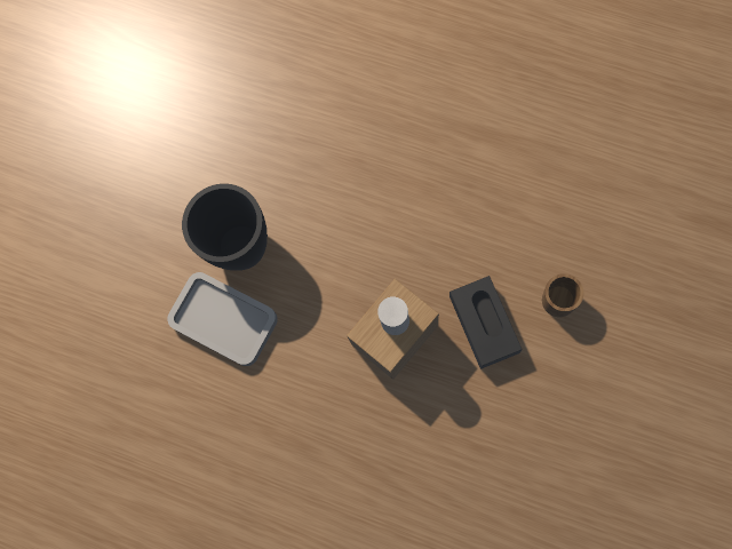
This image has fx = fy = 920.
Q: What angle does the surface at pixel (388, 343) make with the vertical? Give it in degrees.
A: 90
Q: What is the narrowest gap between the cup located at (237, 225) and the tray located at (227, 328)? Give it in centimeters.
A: 1.4
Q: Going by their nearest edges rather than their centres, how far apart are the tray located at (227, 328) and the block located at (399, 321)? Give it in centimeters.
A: 7.9
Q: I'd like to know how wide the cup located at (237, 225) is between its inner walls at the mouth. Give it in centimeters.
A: 6.5
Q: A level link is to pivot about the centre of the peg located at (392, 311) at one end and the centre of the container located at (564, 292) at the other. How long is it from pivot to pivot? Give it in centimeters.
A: 16.1
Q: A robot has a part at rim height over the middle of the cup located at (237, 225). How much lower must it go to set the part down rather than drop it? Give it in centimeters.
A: 8.5
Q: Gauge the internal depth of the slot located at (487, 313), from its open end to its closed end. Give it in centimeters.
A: 1.0
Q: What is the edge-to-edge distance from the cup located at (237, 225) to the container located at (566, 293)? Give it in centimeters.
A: 26.8
